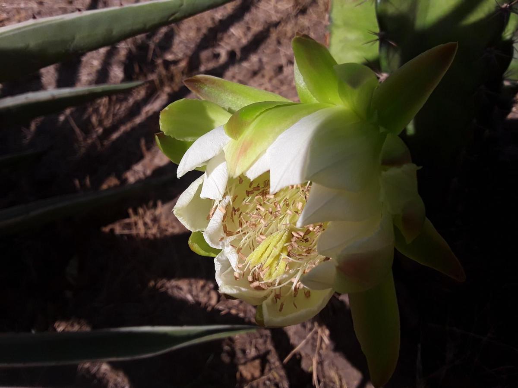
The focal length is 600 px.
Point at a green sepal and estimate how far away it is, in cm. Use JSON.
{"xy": [228, 92], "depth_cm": 22.7}
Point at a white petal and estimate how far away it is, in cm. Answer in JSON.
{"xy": [294, 150], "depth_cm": 19.3}
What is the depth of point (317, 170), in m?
0.190
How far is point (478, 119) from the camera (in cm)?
23.8
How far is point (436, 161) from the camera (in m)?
0.252
